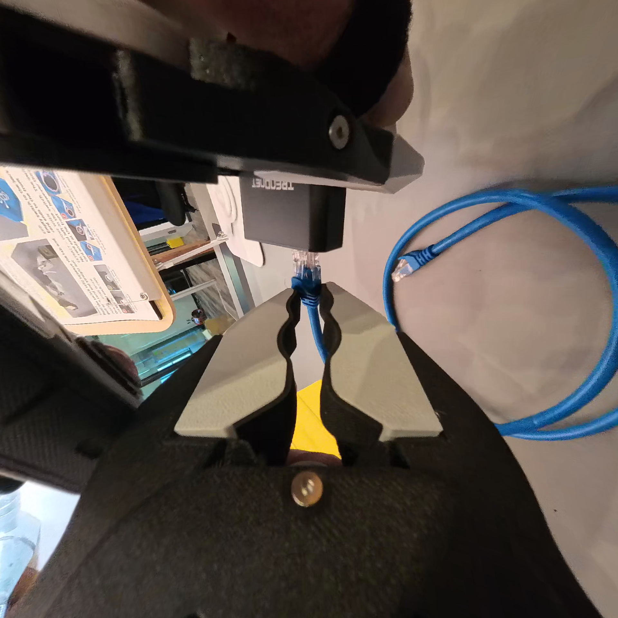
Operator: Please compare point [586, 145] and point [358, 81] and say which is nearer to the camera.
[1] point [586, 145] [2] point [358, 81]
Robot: 2
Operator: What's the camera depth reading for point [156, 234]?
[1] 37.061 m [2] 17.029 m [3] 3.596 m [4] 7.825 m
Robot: 3
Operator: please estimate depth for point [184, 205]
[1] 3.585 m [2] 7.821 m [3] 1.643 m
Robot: 3
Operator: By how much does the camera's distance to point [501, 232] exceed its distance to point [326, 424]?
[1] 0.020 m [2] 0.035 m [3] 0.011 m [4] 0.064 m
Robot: 4
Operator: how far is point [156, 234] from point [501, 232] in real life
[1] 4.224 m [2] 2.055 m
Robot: 1
